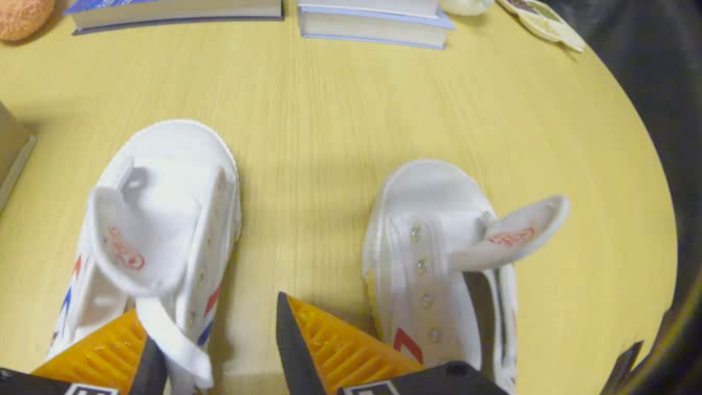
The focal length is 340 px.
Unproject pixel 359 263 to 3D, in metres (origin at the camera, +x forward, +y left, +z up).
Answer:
(0.215, -0.007, -0.047)

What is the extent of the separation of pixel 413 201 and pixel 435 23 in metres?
0.259

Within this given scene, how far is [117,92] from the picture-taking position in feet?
0.776

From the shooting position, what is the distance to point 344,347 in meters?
0.109

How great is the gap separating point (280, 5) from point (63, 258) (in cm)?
35.2

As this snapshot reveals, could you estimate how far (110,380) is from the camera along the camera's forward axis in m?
0.066

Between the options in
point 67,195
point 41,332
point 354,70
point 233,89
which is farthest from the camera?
point 354,70

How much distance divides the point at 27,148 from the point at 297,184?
0.231 metres

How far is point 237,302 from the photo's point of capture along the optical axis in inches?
7.25

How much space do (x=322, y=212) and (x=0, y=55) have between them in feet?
1.535

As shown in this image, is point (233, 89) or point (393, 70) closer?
point (233, 89)

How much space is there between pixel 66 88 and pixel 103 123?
0.270ft

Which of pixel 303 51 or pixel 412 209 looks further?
pixel 303 51

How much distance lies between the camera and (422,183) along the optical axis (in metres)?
0.209

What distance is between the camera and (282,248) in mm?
207

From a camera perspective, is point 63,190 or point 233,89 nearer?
point 63,190

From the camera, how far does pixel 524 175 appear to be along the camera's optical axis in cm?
28.7

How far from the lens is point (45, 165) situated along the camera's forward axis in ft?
0.614

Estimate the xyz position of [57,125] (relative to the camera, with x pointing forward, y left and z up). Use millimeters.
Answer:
(206, 243, 70)

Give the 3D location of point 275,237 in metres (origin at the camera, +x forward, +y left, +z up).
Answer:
(0.210, 0.046, -0.029)

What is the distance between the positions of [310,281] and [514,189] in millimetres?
193

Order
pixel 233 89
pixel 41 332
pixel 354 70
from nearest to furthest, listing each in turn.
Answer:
1. pixel 41 332
2. pixel 233 89
3. pixel 354 70

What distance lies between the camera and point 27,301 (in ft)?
0.457
